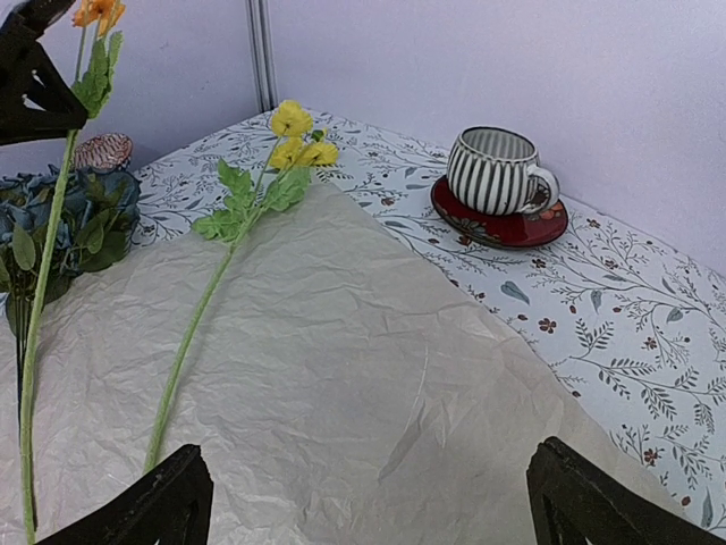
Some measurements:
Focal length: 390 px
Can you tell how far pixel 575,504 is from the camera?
7.0 cm.
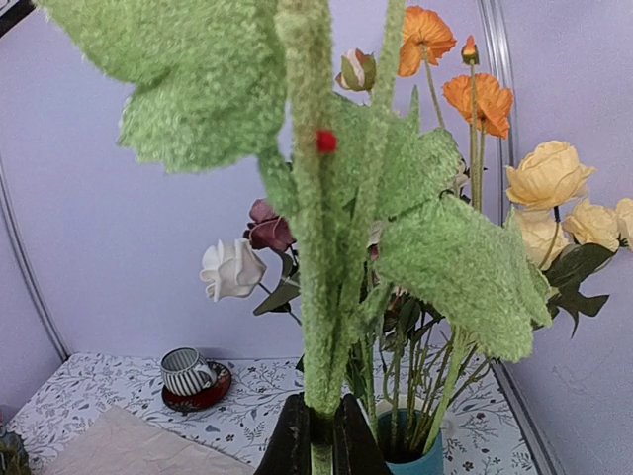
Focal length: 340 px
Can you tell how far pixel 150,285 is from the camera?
69.2 cm.
